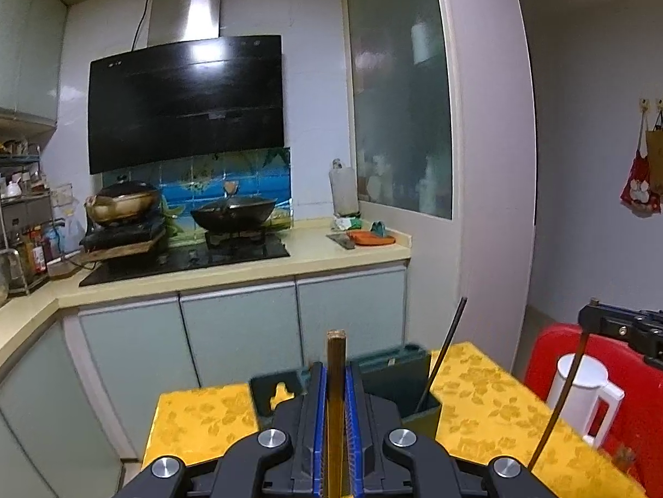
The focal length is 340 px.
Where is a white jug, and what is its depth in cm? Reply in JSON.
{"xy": [591, 386], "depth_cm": 52.8}
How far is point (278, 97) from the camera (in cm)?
120.2
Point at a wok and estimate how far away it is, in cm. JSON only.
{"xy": [238, 213], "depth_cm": 105.7}
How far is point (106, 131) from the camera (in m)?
1.029
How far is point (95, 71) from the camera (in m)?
0.913
